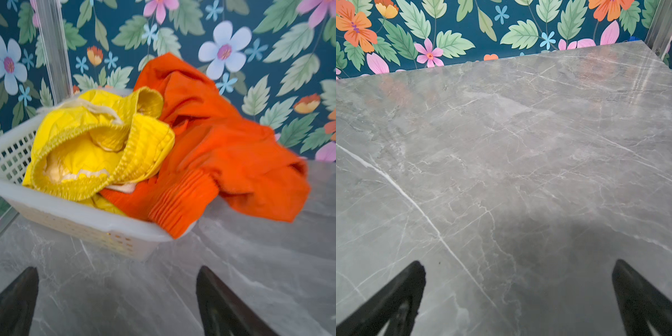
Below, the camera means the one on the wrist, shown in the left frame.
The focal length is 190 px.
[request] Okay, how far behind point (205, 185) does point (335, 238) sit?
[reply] 0.169 meters
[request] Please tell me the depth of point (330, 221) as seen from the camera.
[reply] 0.340 meters
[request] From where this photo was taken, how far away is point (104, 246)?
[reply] 0.230 meters
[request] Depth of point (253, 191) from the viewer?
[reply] 0.165 meters
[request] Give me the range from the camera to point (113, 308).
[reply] 0.184 meters
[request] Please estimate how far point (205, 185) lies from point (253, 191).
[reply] 0.041 meters
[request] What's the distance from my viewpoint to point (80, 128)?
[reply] 0.210 meters
